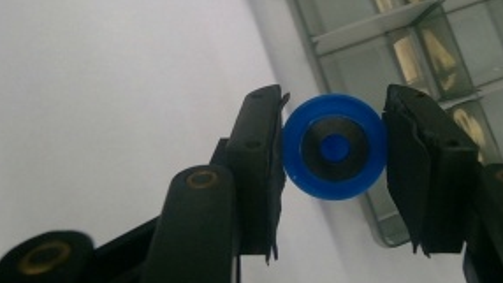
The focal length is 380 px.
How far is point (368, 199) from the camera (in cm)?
16.6
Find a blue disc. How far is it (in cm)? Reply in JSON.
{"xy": [333, 130], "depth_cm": 8.9}
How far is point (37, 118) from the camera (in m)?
0.202
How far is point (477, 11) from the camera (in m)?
0.222
